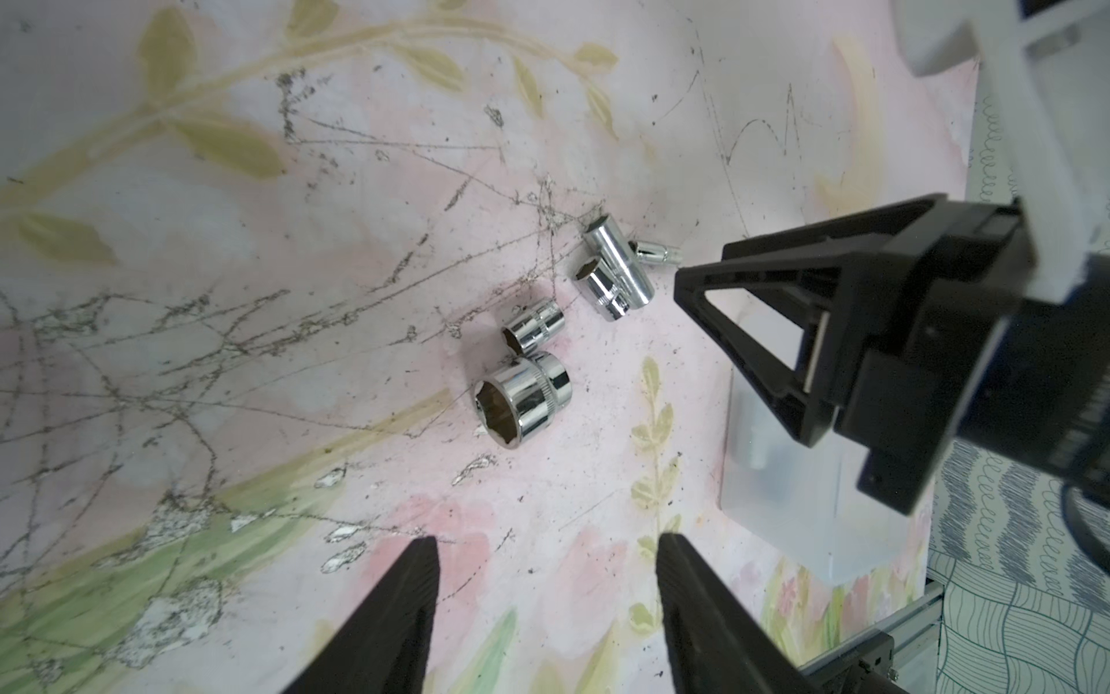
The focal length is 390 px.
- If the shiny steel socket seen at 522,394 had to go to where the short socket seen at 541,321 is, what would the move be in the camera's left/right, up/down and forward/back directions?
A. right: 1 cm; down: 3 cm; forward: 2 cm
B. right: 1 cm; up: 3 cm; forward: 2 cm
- B
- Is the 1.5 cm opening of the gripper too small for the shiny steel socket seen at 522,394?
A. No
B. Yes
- B
